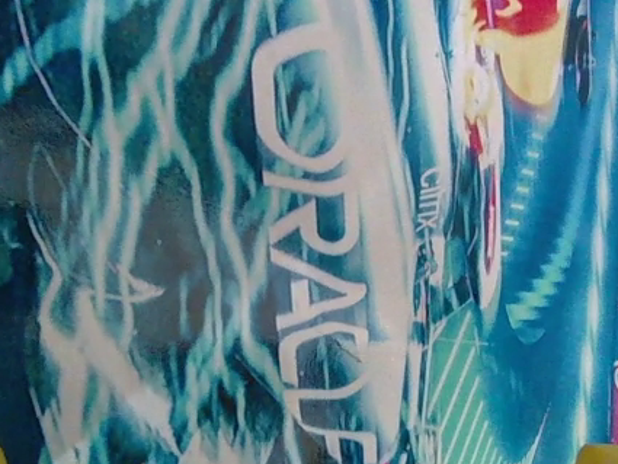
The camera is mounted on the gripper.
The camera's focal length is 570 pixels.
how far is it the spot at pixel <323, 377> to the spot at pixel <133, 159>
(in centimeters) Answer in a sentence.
A string stretched from the spot at pixel <323, 377> to the spot at pixel <133, 159> would measure 6.2 centimeters.
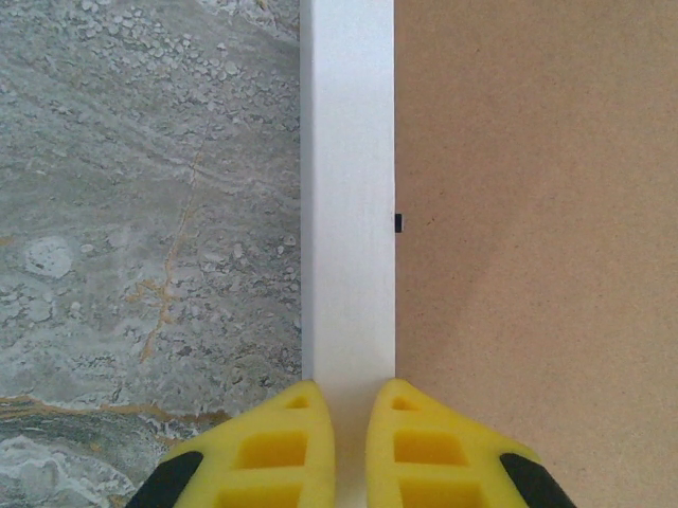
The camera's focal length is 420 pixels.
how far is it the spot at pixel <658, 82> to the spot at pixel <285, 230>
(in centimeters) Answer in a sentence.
A string stretched from the spot at pixel <658, 82> to the spot at pixel <285, 230> would measure 12.8 centimeters.
